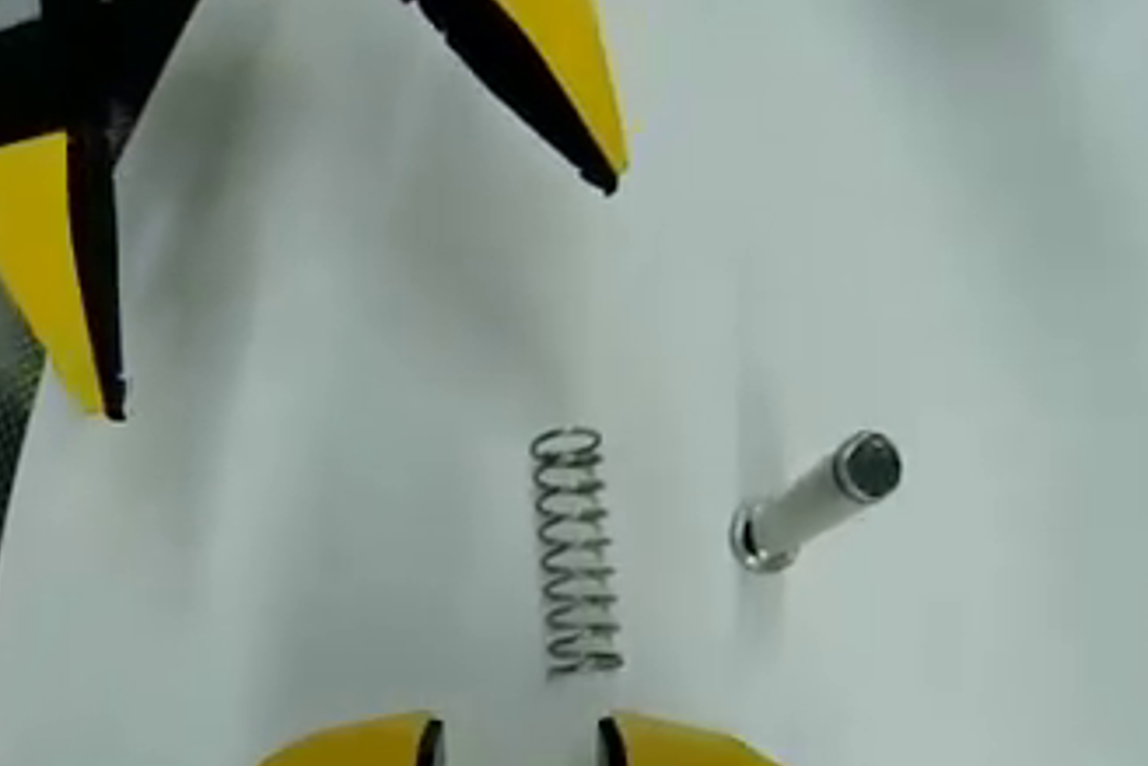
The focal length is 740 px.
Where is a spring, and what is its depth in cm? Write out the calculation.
Position in the image: (572, 491)
Opposite edges: (566, 427), (584, 668)
Size in pixels = √((584 - 566)² + (668 - 427)²) = 242 px
Actual size ≈ 5.4 cm
Distance = focal length · actual size / size in pixels = 740 · 5.4 / 242 = 16.5 cm
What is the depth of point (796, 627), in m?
0.15
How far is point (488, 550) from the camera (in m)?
0.16
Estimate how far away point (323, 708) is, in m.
0.15
